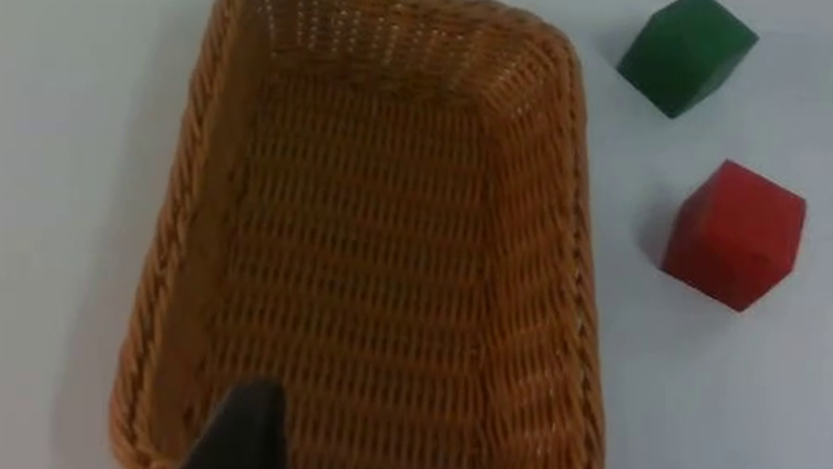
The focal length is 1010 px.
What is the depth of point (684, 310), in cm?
54.2
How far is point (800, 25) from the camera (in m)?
0.703
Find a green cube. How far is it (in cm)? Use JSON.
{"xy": [687, 53], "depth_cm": 59.0}
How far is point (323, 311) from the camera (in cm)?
48.2
